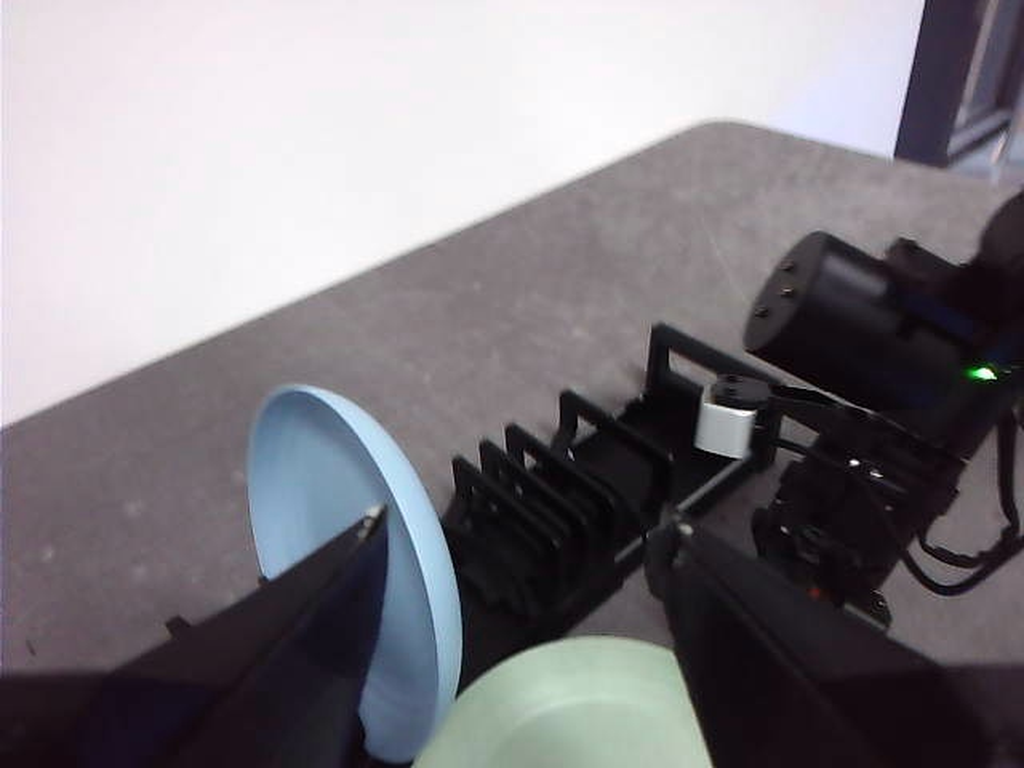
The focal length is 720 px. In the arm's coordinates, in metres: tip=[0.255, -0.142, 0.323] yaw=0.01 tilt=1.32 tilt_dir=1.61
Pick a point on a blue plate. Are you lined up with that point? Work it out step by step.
Blue plate: at (322, 498)
Where the gripper would land if lowered straight down: below the image
Offset right in the image ~ -0.146 m
Offset up in the image ~ 0.237 m
Image right, in the arm's axes = (cos(yaw), sin(yaw)) = (cos(0.01), sin(0.01)) = (1.000, 0.010)
Image up, in the arm's axes = (-sin(yaw), cos(yaw)) = (-0.010, 1.000)
Move = offset right * image right + offset up * image up = -0.146 * (1.000, 0.010) + 0.237 * (-0.010, 1.000) = (-0.148, 0.236) m
Goal = tip + move = (0.255, -0.142) + (-0.148, 0.236) = (0.107, 0.094) m
Distance to move = sqrt((-0.148)**2 + 0.236**2) = 0.279 m
Lined up (within 0.02 m)? 0.279 >= 0.02, so no
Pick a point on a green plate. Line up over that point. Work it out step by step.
Green plate: at (576, 704)
Where the gripper would land if lowered straight down: below the image
Offset right in the image ~ -0.004 m
Offset up in the image ~ 0.160 m
Image right, in the arm's axes = (cos(yaw), sin(yaw)) = (cos(0.01), sin(0.01)) = (1.000, 0.010)
Image up, in the arm's axes = (-sin(yaw), cos(yaw)) = (-0.010, 1.000)
Move = offset right * image right + offset up * image up = -0.004 * (1.000, 0.010) + 0.160 * (-0.010, 1.000) = (-0.006, 0.160) m
Goal = tip + move = (0.255, -0.142) + (-0.006, 0.160) = (0.249, 0.018) m
Distance to move = sqrt((-0.006)**2 + 0.160**2) = 0.160 m
Lined up to begin with (within 0.02 m)? 0.160 >= 0.02, so no
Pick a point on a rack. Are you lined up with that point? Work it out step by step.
Rack: at (592, 482)
Where the gripper would land if lowered straight down: below the image
Offset right in the image ~ 0.018 m
Offset up in the image ~ 0.262 m
Image right, in the arm's axes = (cos(yaw), sin(yaw)) = (cos(0.01), sin(0.01)) = (1.000, 0.010)
Image up, in the arm's axes = (-sin(yaw), cos(yaw)) = (-0.010, 1.000)
Move = offset right * image right + offset up * image up = 0.018 * (1.000, 0.010) + 0.262 * (-0.010, 1.000) = (0.015, 0.262) m
Goal = tip + move = (0.255, -0.142) + (0.015, 0.262) = (0.270, 0.120) m
Distance to move = sqrt(0.015**2 + 0.262**2) = 0.262 m
Lined up (within 0.02 m)? 0.262 >= 0.02, so no
